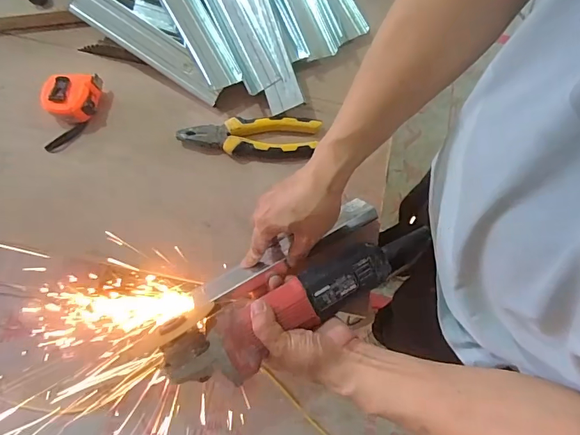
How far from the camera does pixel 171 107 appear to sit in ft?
1.936

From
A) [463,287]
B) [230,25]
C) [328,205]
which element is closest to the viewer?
[463,287]

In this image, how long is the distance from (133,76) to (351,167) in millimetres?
385

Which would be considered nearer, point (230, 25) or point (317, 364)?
point (317, 364)

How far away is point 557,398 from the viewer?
32.4 cm

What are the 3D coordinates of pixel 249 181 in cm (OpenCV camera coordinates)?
(-5.4, -4.8, 56.3)

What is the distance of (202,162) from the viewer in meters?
0.579

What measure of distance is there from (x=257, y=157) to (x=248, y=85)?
0.100 metres

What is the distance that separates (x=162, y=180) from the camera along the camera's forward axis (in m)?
0.577

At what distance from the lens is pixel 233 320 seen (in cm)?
44.4

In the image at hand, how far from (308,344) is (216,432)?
2.992ft

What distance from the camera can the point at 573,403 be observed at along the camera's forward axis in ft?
1.038

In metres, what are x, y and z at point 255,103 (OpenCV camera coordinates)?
(-0.049, -0.160, 0.583)

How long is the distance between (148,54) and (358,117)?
0.357 meters

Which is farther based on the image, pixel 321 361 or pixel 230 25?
pixel 230 25

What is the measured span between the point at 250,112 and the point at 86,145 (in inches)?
8.96

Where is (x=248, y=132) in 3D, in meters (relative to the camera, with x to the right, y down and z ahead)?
(-0.056, -0.117, 0.573)

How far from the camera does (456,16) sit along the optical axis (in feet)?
1.066

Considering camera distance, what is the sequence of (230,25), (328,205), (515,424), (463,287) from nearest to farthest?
(515,424) → (463,287) → (328,205) → (230,25)

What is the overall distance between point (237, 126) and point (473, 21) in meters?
0.324

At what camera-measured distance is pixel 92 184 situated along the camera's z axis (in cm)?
57.1

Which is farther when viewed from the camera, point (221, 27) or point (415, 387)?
point (221, 27)

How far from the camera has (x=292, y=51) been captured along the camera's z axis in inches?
22.62
